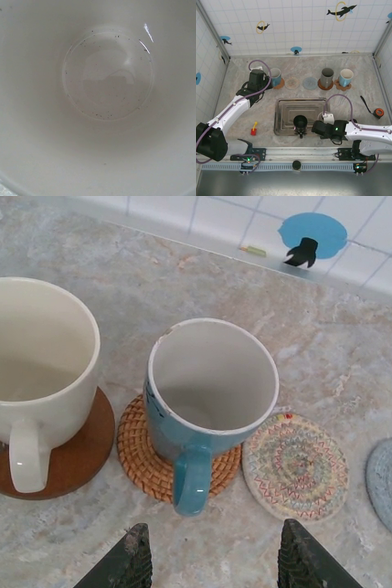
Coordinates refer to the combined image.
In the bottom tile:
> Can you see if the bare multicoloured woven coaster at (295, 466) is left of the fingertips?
nope
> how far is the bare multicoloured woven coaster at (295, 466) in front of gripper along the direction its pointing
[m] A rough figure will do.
approx. 0.20 meters
